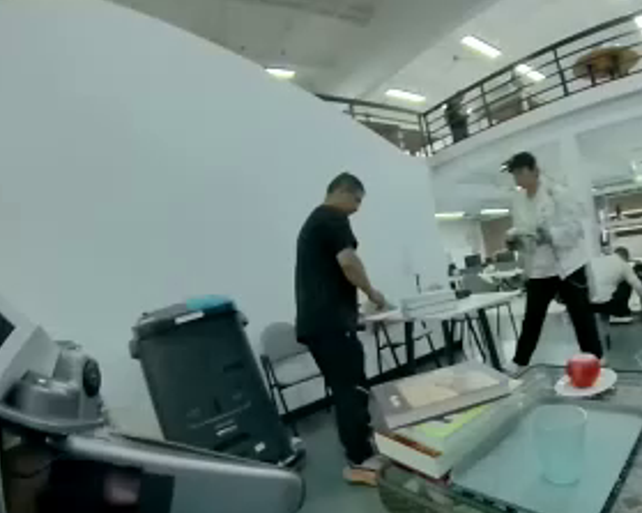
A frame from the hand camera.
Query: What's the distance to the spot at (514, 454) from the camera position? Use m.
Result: 0.441
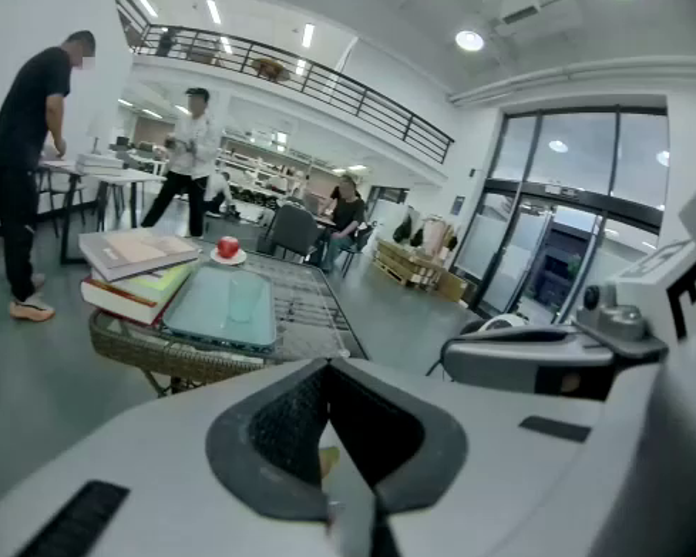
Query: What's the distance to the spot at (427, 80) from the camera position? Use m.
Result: 3.772
